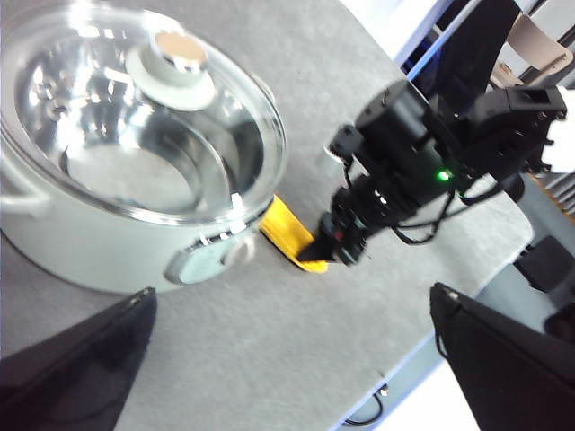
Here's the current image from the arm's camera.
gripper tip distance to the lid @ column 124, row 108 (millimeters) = 368
